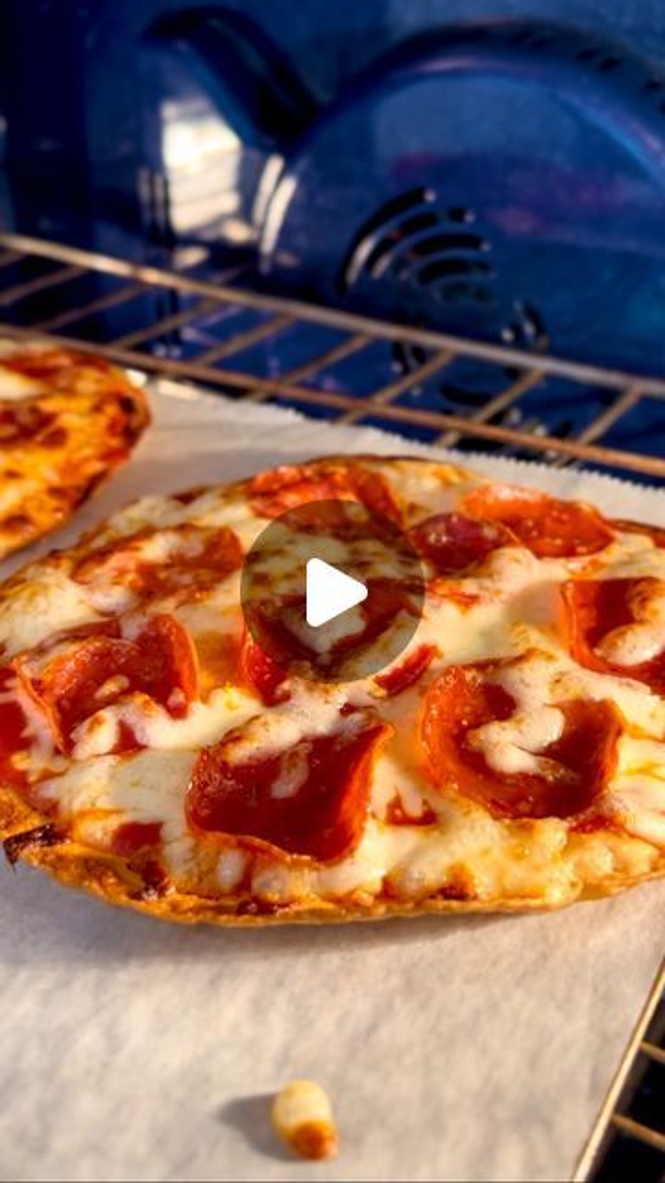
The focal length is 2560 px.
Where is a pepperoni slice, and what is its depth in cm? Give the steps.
Pixel: (289, 792)
Edge pixels: (187, 804), (370, 782)
Size in the image = √((370 − 187)² + (804 − 782)²) = 184 px
True size ≈ 3.6 cm
Distance = focal length × true size ÷ size in the image = 2560 × 3.6 ÷ 184 = 50.1 cm
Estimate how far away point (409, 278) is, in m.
0.719
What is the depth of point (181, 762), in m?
0.510
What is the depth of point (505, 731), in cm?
50.9
